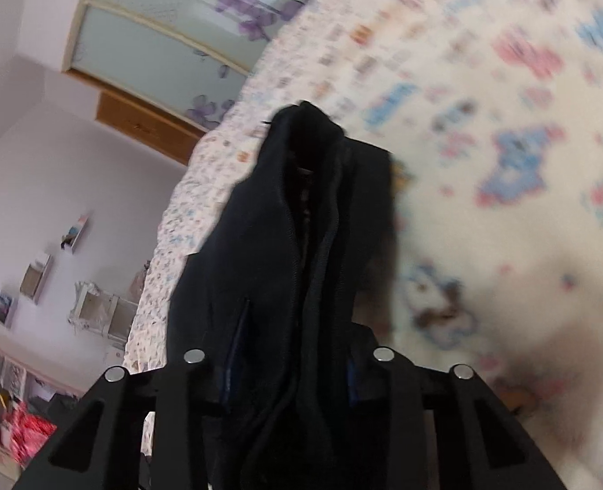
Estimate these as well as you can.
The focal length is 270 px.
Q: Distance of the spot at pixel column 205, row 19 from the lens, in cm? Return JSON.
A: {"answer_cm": 137.6}
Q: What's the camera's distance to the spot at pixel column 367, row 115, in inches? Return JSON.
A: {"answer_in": 7.6}
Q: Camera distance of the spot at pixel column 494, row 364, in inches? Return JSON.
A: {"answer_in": 2.8}
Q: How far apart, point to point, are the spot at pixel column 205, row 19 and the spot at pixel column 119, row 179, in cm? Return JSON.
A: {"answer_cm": 211.9}
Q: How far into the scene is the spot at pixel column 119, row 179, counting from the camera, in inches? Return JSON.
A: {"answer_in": 103.1}
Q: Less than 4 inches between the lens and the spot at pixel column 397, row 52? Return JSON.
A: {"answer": false}
